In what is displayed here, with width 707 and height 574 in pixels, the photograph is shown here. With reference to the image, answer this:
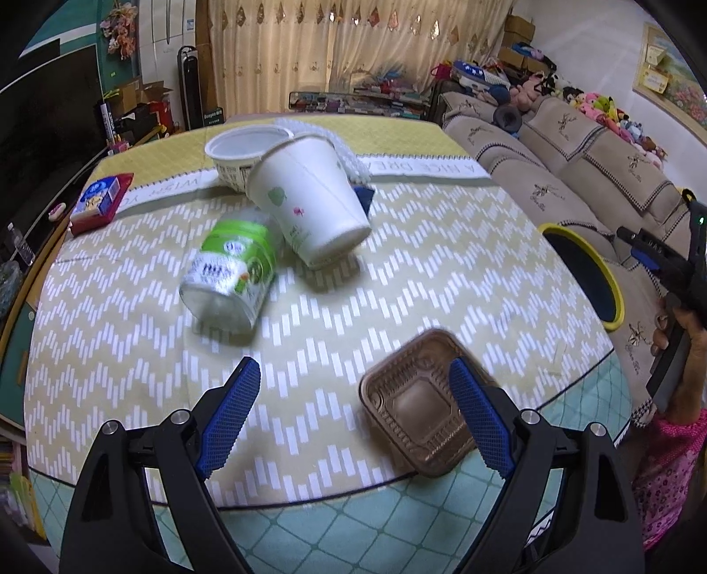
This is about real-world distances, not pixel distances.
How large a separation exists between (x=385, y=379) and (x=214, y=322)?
11.4 cm

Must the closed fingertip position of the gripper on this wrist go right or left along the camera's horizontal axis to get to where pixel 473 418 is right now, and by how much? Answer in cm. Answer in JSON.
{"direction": "right", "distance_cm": 4.5}

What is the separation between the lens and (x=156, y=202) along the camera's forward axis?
242 millimetres

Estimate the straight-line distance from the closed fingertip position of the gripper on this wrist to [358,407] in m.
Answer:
0.038

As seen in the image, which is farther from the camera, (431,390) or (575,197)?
(575,197)

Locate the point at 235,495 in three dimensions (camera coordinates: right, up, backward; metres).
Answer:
(-0.064, -0.111, -0.108)

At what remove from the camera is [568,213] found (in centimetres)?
85.1

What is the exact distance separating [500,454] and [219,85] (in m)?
2.985

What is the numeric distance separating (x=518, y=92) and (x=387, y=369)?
2.593 metres

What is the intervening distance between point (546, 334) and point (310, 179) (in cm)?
23.1

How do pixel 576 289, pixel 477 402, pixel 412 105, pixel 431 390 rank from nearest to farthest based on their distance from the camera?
pixel 477 402 → pixel 431 390 → pixel 576 289 → pixel 412 105

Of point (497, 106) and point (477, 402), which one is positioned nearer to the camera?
point (477, 402)

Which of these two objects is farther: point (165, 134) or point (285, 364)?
point (165, 134)

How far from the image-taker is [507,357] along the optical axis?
179 mm

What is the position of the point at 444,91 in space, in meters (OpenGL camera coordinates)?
(0.782, 1.691, -1.736)

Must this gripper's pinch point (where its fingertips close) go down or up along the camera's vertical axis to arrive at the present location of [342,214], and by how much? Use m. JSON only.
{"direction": "up", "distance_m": 0.084}

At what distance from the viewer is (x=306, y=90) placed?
2.120m

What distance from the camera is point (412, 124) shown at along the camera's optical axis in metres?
0.399

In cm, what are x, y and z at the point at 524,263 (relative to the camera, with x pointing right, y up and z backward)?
(18.4, 3.0, -24.8)

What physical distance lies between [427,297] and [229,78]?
285.2 cm

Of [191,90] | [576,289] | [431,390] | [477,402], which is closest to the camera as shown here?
[477,402]

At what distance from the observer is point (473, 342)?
184 mm

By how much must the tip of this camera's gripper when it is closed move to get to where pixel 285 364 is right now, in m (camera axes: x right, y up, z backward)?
(-0.041, -0.010, -0.030)

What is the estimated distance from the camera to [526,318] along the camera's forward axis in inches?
8.03

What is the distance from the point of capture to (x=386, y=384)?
0.159m

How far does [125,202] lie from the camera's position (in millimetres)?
241

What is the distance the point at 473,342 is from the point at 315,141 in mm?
189
